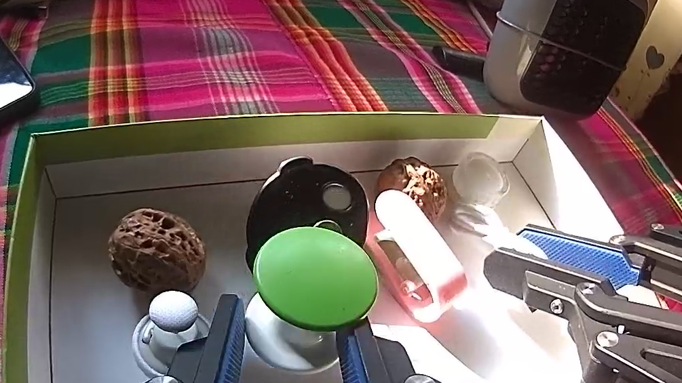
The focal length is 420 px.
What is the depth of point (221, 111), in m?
0.198
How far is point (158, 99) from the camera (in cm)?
19.5
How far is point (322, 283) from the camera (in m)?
0.106
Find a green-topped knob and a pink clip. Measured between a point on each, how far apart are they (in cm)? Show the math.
Green-topped knob: at (313, 276), depth ≈ 10.6 cm
Pink clip: at (419, 270), depth ≈ 13.7 cm
Gap across the image ≈ 3.8 cm
Depth gap = 13.7 - 10.6 = 3.1 cm
Distance = √(gap across the image² + depth gap²) = √(3.8² + 3.1²) = 4.9 cm
